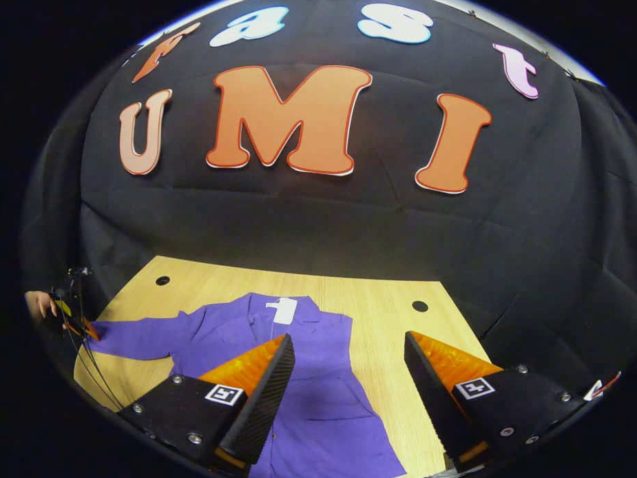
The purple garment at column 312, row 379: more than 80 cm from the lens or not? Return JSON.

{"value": false}

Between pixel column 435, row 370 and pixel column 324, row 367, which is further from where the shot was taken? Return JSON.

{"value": "pixel column 324, row 367"}

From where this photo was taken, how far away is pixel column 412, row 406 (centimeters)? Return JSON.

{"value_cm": 28.0}

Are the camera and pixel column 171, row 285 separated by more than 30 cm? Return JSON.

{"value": true}

